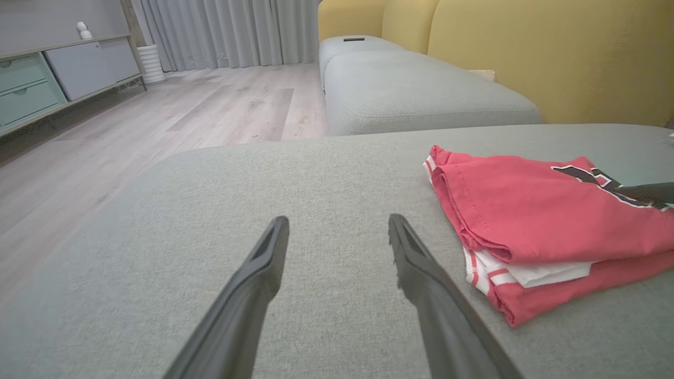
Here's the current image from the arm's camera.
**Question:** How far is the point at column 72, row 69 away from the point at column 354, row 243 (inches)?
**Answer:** Around 97.9 inches.

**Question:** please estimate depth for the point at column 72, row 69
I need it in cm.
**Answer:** Around 164.8 centimetres.

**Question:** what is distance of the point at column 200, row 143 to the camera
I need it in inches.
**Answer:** Around 54.4 inches.

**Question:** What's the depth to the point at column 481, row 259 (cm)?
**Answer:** Around 19.6 centimetres.

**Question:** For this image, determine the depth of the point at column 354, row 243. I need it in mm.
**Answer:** Around 234 millimetres.

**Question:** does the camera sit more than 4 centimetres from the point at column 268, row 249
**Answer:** Yes.

